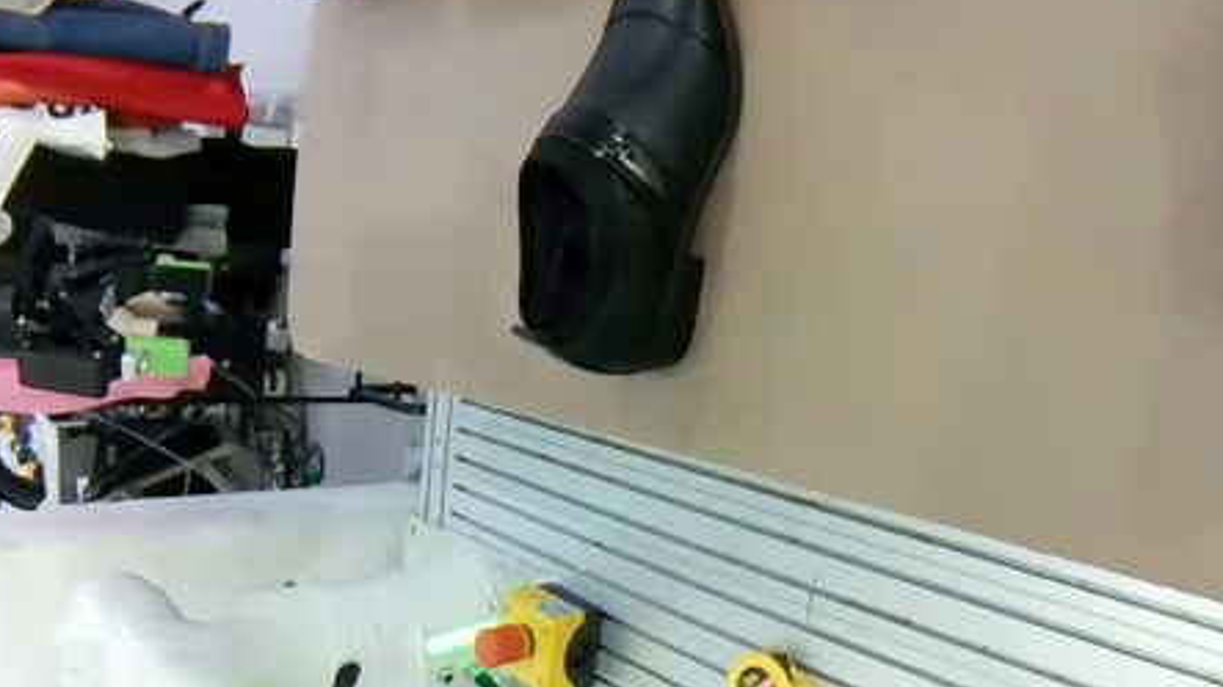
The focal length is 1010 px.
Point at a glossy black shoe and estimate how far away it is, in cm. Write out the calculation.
Pixel: (619, 169)
Edge pixels: (544, 130), (720, 167)
Size in pixels = √((720 - 544)² + (167 - 130)²) = 180 px
Physical size ≈ 10.2 cm
Distance from the camera = focal length · physical size / size in pixels = 1010 · 10.2 / 180 = 57.2 cm
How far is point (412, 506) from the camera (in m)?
2.20
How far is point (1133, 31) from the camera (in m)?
0.39
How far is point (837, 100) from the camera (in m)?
0.51
